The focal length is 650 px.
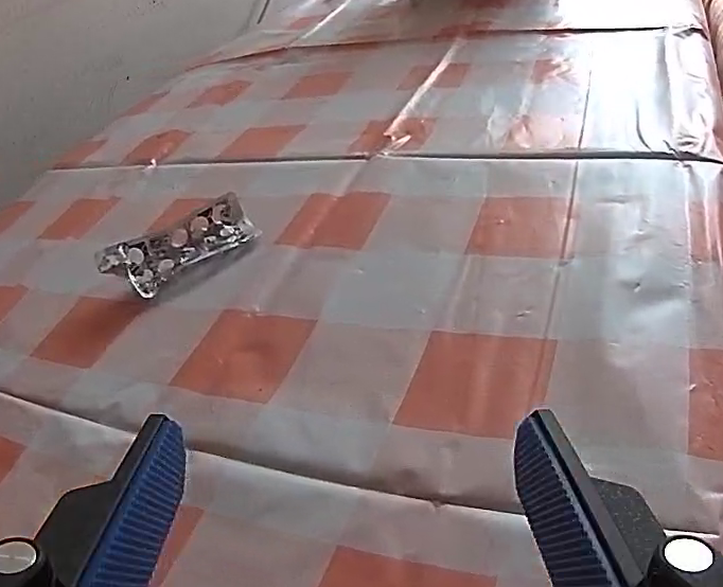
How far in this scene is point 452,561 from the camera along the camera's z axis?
0.20 metres

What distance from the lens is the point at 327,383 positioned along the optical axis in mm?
279

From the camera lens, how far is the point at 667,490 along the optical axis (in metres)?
0.20

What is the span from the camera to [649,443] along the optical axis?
8.45 inches

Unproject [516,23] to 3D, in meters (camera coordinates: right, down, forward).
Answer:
(0.155, -0.265, 0.595)

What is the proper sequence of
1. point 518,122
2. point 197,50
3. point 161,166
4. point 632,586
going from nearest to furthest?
point 632,586 → point 518,122 → point 161,166 → point 197,50

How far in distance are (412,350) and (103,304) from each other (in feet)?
0.65

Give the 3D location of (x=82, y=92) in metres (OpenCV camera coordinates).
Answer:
(-0.383, -0.274, 0.809)

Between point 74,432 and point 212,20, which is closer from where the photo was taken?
point 74,432

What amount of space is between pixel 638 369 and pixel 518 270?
0.09 metres

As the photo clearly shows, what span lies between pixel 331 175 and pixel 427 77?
0.16 metres

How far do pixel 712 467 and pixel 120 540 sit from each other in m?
0.20

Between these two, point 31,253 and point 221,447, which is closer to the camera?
point 221,447

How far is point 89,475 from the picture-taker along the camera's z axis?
0.863ft

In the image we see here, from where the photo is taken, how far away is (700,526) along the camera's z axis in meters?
0.18

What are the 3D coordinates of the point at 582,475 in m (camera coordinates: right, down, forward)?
(0.035, 0.029, 0.097)

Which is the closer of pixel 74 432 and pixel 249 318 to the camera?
pixel 74 432

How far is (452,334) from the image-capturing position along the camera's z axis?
0.936ft

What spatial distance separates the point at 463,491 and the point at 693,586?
0.15 metres

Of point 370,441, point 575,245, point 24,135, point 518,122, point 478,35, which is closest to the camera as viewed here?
point 370,441

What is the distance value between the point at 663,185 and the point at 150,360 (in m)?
0.29

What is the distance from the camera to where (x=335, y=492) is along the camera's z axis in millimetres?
233

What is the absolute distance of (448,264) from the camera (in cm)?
32.5
